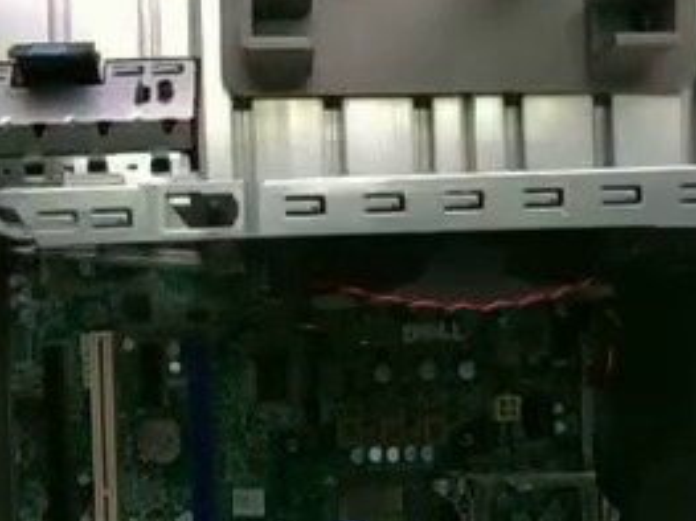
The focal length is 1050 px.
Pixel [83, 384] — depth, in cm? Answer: 43.2 cm
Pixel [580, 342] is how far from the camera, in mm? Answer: 451 mm
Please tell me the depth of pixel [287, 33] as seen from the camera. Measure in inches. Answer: 17.7 in
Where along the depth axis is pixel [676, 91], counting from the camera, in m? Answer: 0.480 m
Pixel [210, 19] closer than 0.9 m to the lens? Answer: Yes
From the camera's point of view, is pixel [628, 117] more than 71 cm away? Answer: No
